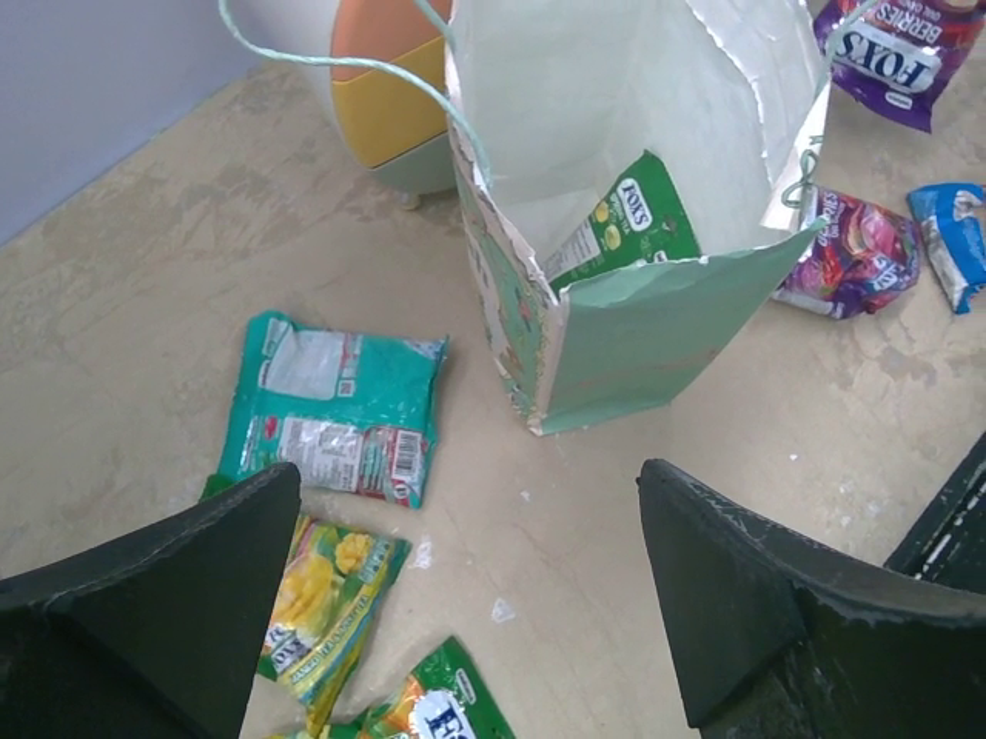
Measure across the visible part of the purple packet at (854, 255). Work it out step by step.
Real size ≈ 10.0 cm
Opposite edges: (834, 317), (872, 203)
Size in the image = √((872 − 834)² + (317 − 203)²) = 120 px
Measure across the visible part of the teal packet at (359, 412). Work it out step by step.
Real size ≈ 15.2 cm
Opposite edges: (235, 393), (434, 425)
Size in the image = √((434 − 235)² + (425 − 393)²) = 202 px
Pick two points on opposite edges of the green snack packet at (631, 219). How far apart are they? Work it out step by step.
Real size ≈ 9.2 cm
Opposite edges: (562, 245), (680, 201)
Size in the image = √((680 − 562)² + (245 − 201)²) = 126 px
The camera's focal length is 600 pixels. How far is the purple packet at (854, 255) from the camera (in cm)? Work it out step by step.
Depth = focal length × real size / size in the image = 600 × 10.0 / 120 = 50.0 cm
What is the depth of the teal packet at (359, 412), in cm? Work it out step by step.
Depth = focal length × real size / size in the image = 600 × 15.2 / 202 = 45.1 cm
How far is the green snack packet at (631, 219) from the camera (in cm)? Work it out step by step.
Depth = focal length × real size / size in the image = 600 × 9.2 / 126 = 43.8 cm
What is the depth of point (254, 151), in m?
0.551
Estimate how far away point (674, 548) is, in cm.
12.0
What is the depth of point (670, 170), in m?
0.404
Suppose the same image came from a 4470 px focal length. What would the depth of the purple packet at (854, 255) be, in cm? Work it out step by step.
Depth = focal length × real size / size in the image = 4470 × 10.0 / 120 = 372.5 cm
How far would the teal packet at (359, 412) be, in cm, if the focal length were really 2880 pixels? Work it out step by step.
Depth = focal length × real size / size in the image = 2880 × 15.2 / 202 = 216.7 cm
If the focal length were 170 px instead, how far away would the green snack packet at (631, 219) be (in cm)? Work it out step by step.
Depth = focal length × real size / size in the image = 170 × 9.2 / 126 = 12.4 cm
